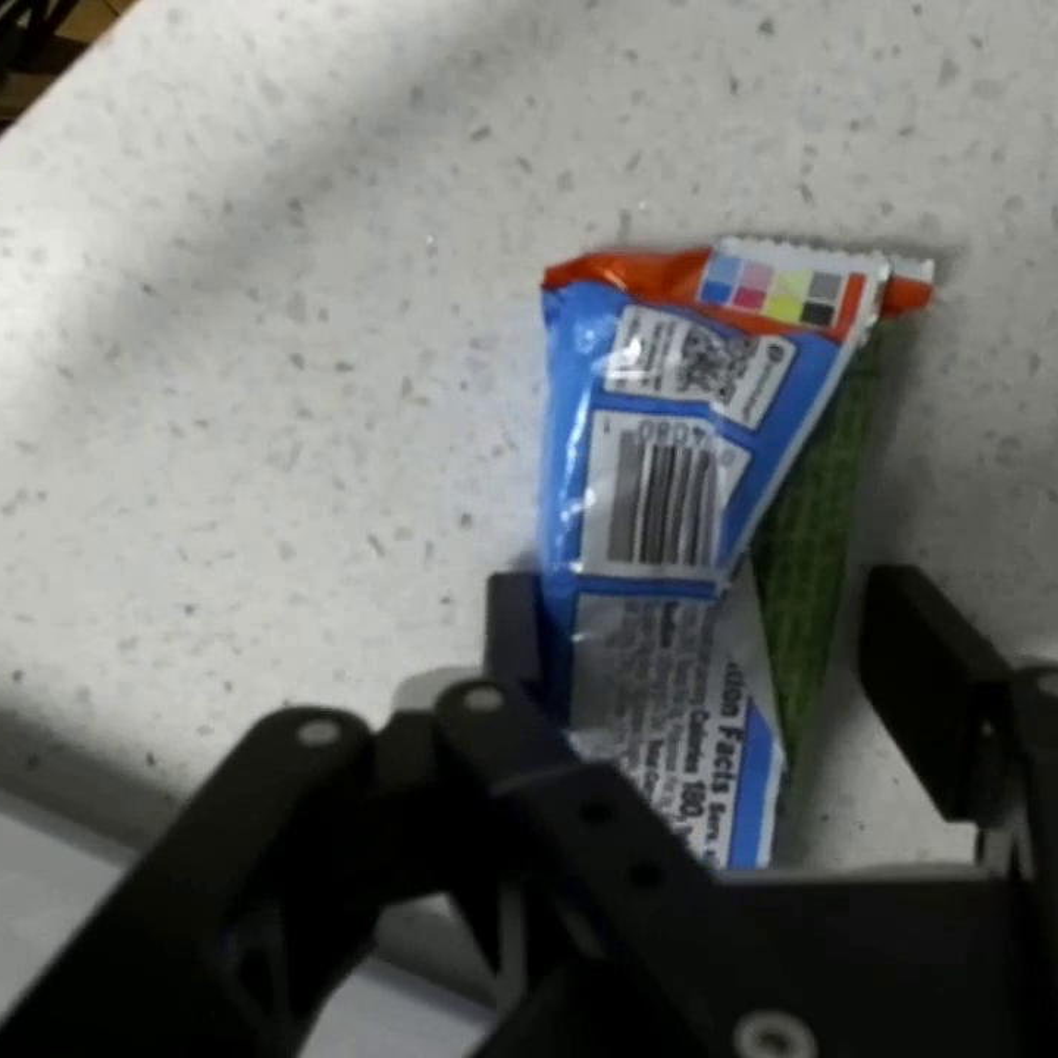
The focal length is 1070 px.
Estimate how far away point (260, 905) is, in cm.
9.5
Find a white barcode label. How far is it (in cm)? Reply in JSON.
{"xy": [663, 460], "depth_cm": 14.6}
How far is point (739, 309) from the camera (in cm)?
14.4
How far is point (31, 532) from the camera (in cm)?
17.0
